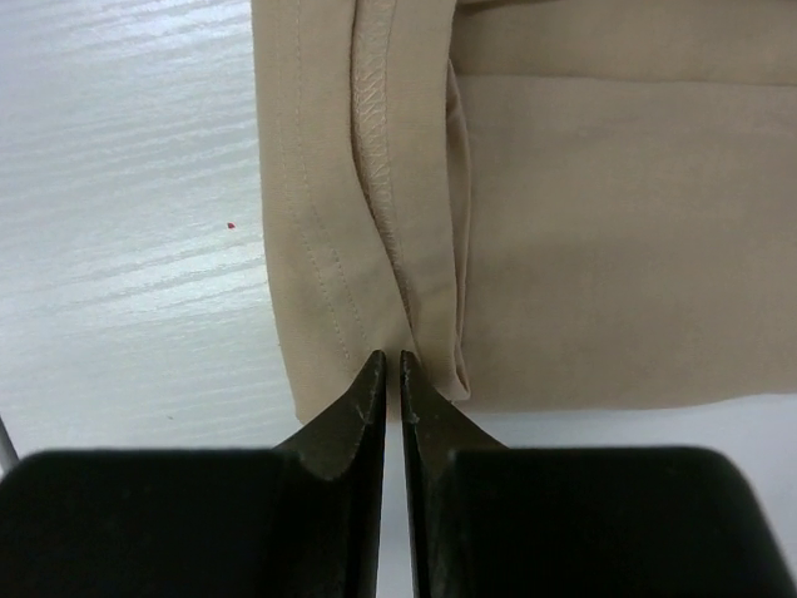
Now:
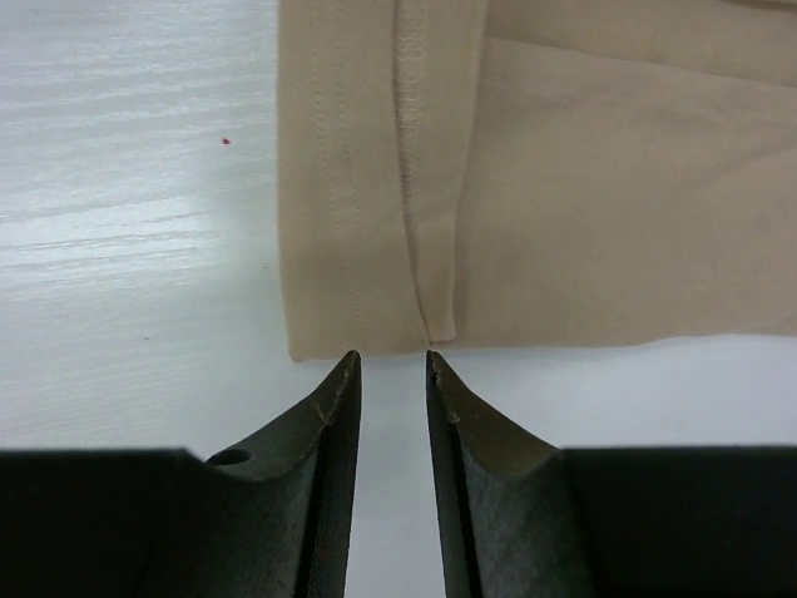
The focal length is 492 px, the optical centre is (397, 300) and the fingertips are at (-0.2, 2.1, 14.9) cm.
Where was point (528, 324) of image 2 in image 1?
[564, 384]
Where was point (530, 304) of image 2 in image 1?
[565, 363]
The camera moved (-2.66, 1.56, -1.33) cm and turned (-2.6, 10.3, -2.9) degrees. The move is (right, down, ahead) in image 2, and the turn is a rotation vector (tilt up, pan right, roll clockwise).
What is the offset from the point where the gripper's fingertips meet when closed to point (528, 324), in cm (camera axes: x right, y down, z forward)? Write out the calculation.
Match in image 1: (564, 384)
Lens distortion: small
Corrected for the turn = (564, 384) rotated by (2.6, -10.3, 2.9) degrees = (466, 364)
Parallax in x = 466 - 528 = -62 px
Pixels from centre = 466 - 397 = 69 px
Depth = (focal length * move right - pixels from centre * move ahead) / parallax = (492 * (-2.66) - 69 * (-1.33)) / (-62) = (-1308.72 - (-91.77)) / (-62) = -1216.95 / (-62) = 19.6 cm
Right of the camera = (x - centre x) * depth / focal length = (528 - 397) * 19.6 / 492 = 5.2 cm
Down from the camera = (y - centre y) * depth / focal length = (324 - 300) * 19.6 / 492 = 1.0 cm
Offset = (right, down, depth) - fingertips = (5.2, 1.0, 19.6) - (-0.2, 2.1, 14.9) = (5.4, -1.1, 4.7) cm
Between the fingers? no
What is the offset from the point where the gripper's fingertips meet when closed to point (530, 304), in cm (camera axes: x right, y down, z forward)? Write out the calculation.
Match in image 1: (565, 363)
Lens distortion: small
Corrected for the turn = (565, 363) rotated by (2.6, -10.3, 2.9) degrees = (468, 344)
Parallax in x = 468 - 530 = -62 px
Pixels from centre = 468 - 397 = 71 px
Depth = (focal length * move right - pixels from centre * move ahead) / parallax = (492 * (-2.66) - 71 * (-1.33)) / (-62) = (-1308.72 - (-94.43)) / (-62) = -1214.29 / (-62) = 19.6 cm
Right of the camera = (x - centre x) * depth / focal length = (530 - 397) * 19.6 / 492 = 5.3 cm
Down from the camera = (y - centre y) * depth / focal length = (304 - 300) * 19.6 / 492 = 0.2 cm
Offset = (right, down, depth) - fingertips = (5.3, 0.2, 19.6) - (-0.2, 2.1, 14.9) = (5.5, -1.9, 4.7) cm
Between the fingers? no
